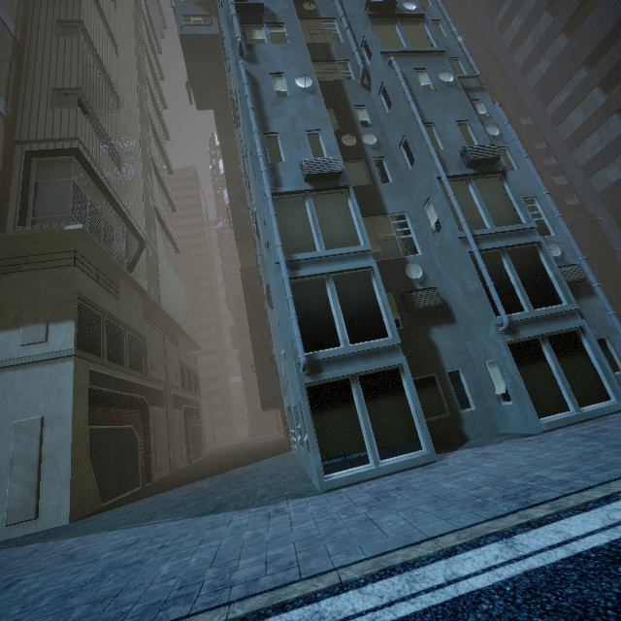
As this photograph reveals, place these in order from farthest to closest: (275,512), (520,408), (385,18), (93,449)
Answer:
(385,18), (93,449), (520,408), (275,512)

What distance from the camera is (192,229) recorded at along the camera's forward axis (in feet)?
257

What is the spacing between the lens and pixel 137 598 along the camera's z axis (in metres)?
4.08

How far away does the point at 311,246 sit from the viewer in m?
9.61

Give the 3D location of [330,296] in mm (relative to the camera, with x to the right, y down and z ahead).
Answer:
(579, -410, 9039)

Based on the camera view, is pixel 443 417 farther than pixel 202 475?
No

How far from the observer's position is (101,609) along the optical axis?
398 cm

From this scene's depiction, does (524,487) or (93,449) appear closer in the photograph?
(524,487)

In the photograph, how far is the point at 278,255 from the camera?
349 inches

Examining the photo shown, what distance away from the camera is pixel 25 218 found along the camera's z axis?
15.1 metres

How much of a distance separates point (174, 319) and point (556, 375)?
26372 mm

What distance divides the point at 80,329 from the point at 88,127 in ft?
40.6

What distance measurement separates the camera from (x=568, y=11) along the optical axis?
81.4 feet

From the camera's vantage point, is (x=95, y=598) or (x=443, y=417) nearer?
(x=95, y=598)

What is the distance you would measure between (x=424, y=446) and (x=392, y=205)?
8.76m

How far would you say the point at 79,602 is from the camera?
4.36m

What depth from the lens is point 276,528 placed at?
5562mm

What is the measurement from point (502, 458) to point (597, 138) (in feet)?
100

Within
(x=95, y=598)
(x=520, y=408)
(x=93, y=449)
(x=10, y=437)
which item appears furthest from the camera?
(x=93, y=449)

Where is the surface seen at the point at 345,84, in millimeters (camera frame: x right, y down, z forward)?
(1629, -10376, 14281)

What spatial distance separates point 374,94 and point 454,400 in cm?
1336

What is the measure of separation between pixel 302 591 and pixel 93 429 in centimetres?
1369

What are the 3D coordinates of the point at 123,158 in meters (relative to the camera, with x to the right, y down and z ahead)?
(-13.82, -11.23, 22.97)
